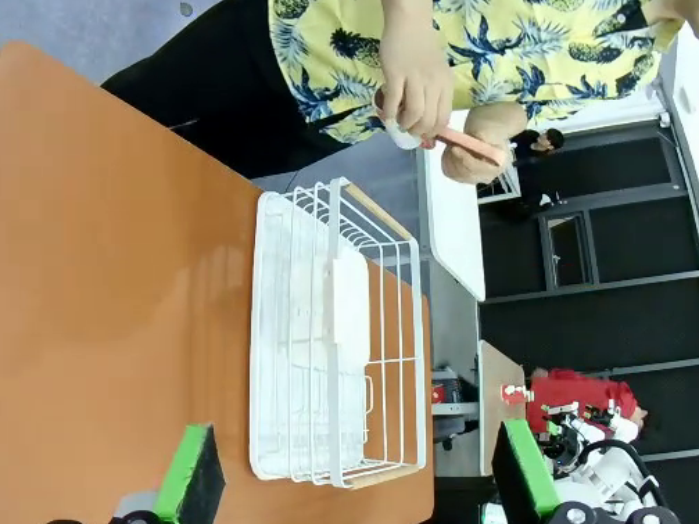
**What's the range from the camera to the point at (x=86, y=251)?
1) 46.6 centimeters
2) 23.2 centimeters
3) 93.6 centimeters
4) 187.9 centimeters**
1

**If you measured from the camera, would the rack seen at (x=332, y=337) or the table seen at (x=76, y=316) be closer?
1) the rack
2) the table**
2

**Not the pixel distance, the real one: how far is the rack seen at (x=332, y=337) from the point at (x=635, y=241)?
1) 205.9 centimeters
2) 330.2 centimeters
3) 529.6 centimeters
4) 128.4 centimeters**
3

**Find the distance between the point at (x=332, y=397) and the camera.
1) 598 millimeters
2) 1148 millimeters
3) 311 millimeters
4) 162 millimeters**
1

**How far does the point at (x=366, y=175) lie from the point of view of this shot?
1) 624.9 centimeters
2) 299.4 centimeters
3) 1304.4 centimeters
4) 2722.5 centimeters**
2

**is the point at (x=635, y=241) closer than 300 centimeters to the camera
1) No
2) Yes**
1

